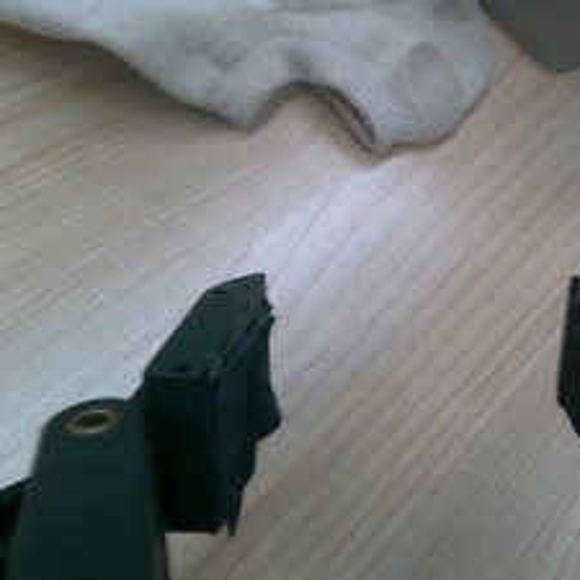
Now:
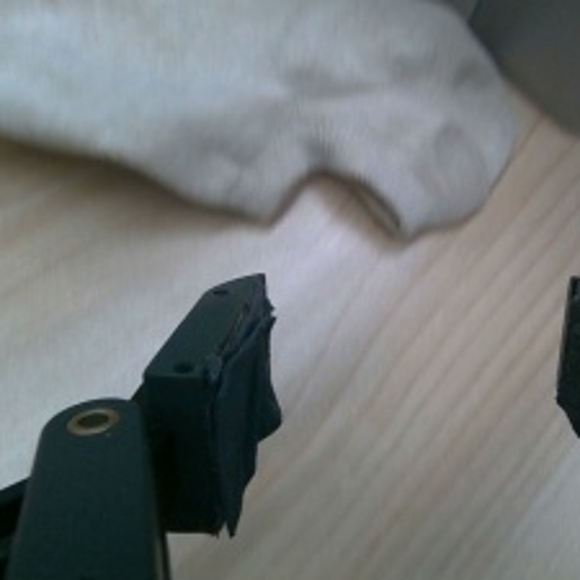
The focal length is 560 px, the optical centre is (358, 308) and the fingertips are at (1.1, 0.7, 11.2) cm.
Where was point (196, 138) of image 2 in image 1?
[180, 35]
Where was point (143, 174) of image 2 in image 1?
[126, 62]
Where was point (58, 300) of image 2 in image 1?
[40, 184]
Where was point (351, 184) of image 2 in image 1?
[330, 97]
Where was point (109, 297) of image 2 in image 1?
[91, 186]
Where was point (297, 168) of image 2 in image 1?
[278, 78]
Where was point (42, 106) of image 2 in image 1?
out of view
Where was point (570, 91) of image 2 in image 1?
[548, 24]
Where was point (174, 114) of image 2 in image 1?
[158, 8]
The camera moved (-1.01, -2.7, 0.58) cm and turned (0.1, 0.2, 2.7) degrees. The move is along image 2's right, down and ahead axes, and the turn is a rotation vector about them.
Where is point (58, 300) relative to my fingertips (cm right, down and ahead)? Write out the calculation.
Same point in image 1: (40, 184)
Lens distortion: small
Corrected for the turn = (40, 184) rotated by (-0.1, -0.2, -2.7) degrees = (32, 200)
Parallax in y = 200 − 300 = -100 px
Pixels from centre = 200 − 308 = -108 px
Depth = (focal length × move down − pixels from centre × move ahead) / parallax = (560 × (-2.7) − (-108) × 0.58) / (-100) = (-1512 − (-62.64)) / (-100) = -1449.36 / (-100) = 14.5 cm
Right of the camera = (x − centre x) × depth / focal length = (58 − 358) × 14.5 / 560 = -7.8 cm
Down from the camera = (y − centre y) × depth / focal length = (300 − 308) × 14.5 / 560 = -0.2 cm
From the fingertips = (right, down, depth) − fingertips = (-7.8, -0.2, 14.5) − (1.1, 0.7, 11.2) = (-8.9, -0.9, 3.3) cm
Between the fingers? no
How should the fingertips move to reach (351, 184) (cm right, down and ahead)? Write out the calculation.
Same point in image 1: (330, 97)
Lens distortion: small
Corrected for the turn = (330, 97) rotated by (-0.1, -0.2, -2.7) degrees = (318, 100)
Parallax in y = 100 − 184 = -84 px
Pixels from centre = 100 − 308 = -208 px
Depth = (focal length × move down − pixels from centre × move ahead) / parallax = (560 × (-2.7) − (-208) × 0.58) / (-84) = (-1512 − (-120.64)) / (-84) = -1391.36 / (-84) = 16.6 cm
Right of the camera = (x − centre x) × depth / focal length = (351 − 358) × 16.6 / 560 = -0.2 cm
Down from the camera = (y − centre y) × depth / focal length = (184 − 308) × 16.6 / 560 = -3.7 cm
From the fingertips = (right, down, depth) − fingertips = (-0.2, -3.7, 16.6) − (1.1, 0.7, 11.2) = (-1.3, -4.4, 5.4) cm
Between the fingers? no
